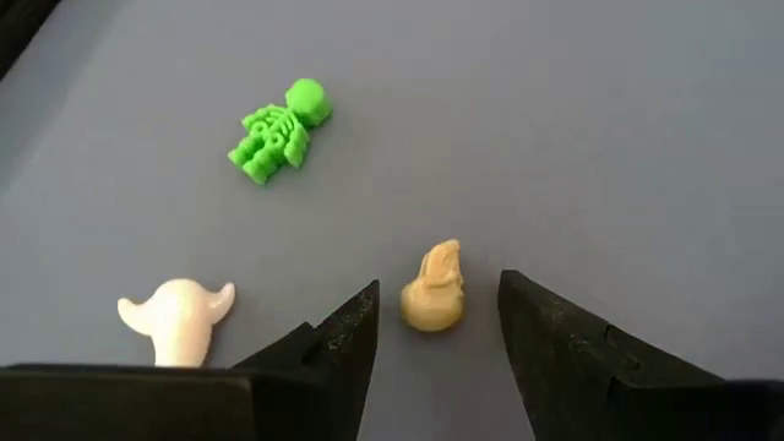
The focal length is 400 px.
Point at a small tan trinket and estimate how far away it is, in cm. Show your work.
Pixel: (431, 294)
Opposite edges: (433, 246), (433, 332)
Span in the image = 332 - 246 = 86 px
Real span: about 2.2 cm
Depth = focal length * real span / span in the image = 400 * 2.2 / 86 = 10.2 cm
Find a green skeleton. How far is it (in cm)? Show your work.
Pixel: (281, 132)
Opposite edges: (236, 167), (327, 103)
Span in the image = sqrt((327 - 236)^2 + (167 - 103)^2) = 111 px
Real span: about 3.3 cm
Depth = focal length * real span / span in the image = 400 * 3.3 / 111 = 11.9 cm
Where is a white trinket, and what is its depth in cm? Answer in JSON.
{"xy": [178, 315], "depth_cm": 10.0}
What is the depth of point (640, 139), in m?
0.122
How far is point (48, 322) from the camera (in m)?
0.111
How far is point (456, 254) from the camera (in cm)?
10.5
